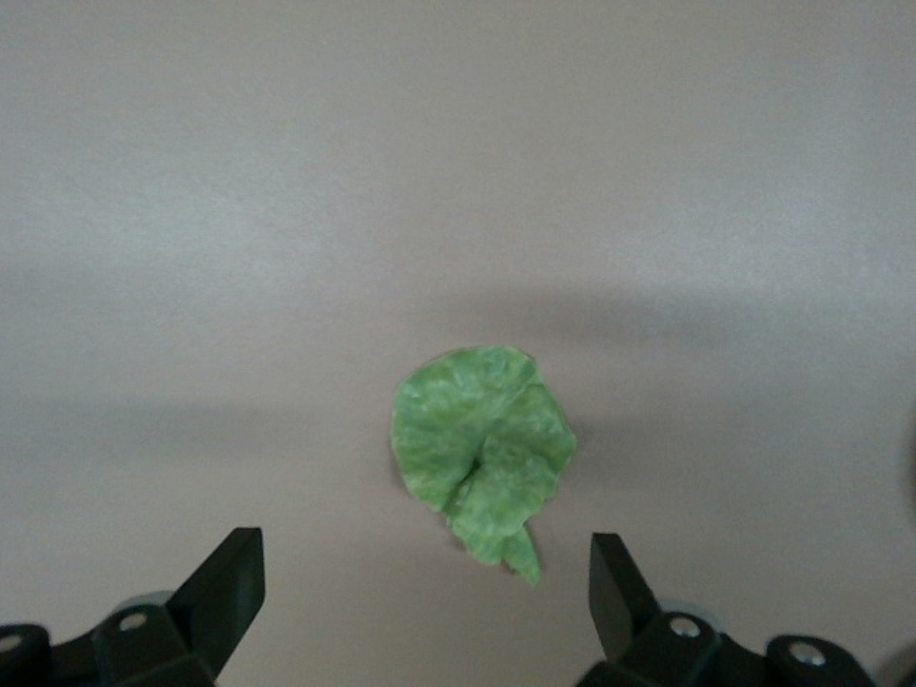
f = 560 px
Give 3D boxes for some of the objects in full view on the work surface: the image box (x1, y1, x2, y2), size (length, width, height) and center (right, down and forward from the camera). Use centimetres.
1. green lettuce leaf: [391, 346, 575, 585]; [14.5, 10.1, 1.9]; [2.5, 7.2, 33.5] cm

